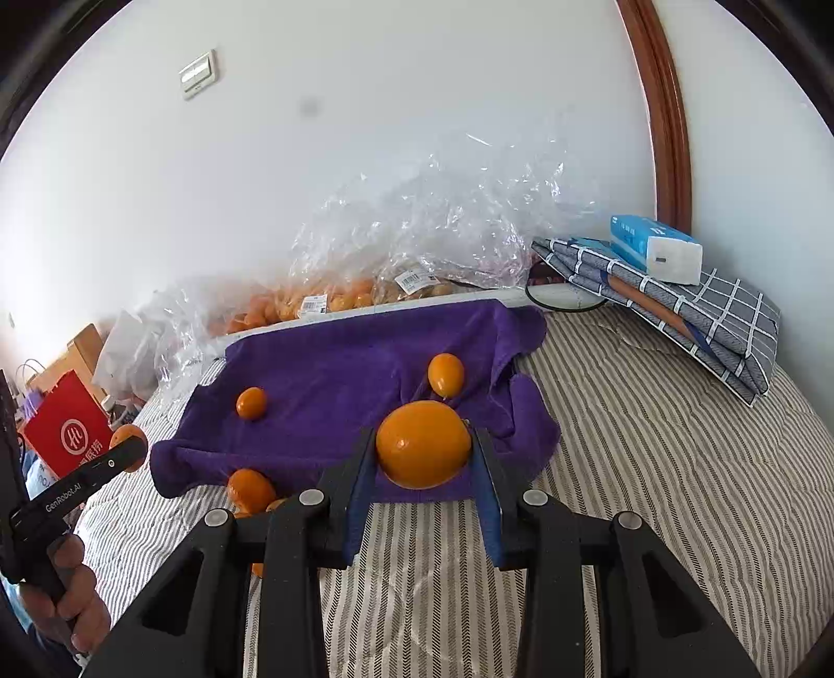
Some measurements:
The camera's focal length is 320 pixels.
> From the camera's angle, does the smoother orange at pixel (250,491) head right if it's pushed at the smooth oval orange fruit at pixel (424,443)?
Yes.
> Suppose the smooth oval orange fruit at pixel (424,443) and the smoother orange at pixel (250,491) were shifted, keeping their distances from the camera, so it looked straight through both. Which would be in front, the smooth oval orange fruit at pixel (424,443) or the smoother orange at pixel (250,491)?
The smooth oval orange fruit.
> To push the smoother orange at pixel (250,491) closer to the smooth oval orange fruit at pixel (424,443), which way in the camera image should the gripper shove it, right or left?
Right.
